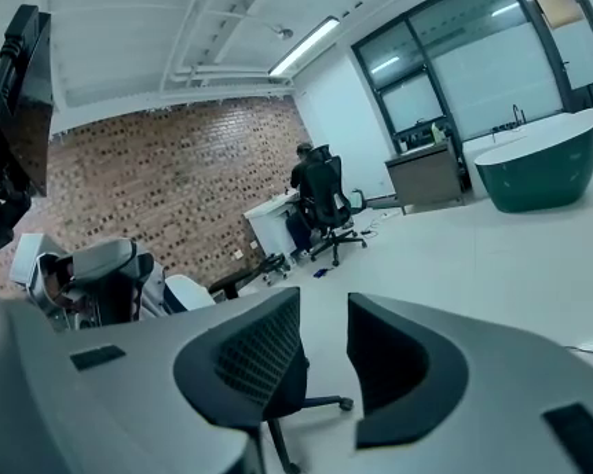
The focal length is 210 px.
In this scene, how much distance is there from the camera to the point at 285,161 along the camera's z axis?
3.17 metres

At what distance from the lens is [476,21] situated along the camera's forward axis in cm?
109.6

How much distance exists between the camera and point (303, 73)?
286.8cm

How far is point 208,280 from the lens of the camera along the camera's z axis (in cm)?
243.9

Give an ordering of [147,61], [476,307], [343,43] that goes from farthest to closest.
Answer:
[343,43] > [147,61] > [476,307]

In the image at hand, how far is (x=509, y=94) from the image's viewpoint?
1.38 metres

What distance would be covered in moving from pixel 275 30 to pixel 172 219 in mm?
2382

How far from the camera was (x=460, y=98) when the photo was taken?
1848 millimetres

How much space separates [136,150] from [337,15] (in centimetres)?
308.8

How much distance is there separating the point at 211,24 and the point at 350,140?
2513mm

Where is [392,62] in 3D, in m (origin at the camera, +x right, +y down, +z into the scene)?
(1.377, -2.516, 2.142)

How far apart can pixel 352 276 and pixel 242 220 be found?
5.225 feet

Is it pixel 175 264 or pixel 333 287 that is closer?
pixel 333 287

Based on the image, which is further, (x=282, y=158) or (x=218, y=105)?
(x=282, y=158)

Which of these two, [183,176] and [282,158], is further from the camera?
[282,158]

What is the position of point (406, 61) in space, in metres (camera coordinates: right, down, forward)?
(1.532, -2.449, 2.006)

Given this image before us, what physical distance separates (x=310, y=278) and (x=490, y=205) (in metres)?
2.02

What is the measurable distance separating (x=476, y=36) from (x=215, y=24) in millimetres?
3210

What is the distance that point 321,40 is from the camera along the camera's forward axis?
224.1cm

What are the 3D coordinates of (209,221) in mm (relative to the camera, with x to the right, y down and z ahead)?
(-1040, -156, 2455)

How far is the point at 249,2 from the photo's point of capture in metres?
1.15

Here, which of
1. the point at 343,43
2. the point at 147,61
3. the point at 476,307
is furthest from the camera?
the point at 343,43

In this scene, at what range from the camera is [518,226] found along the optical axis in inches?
44.36
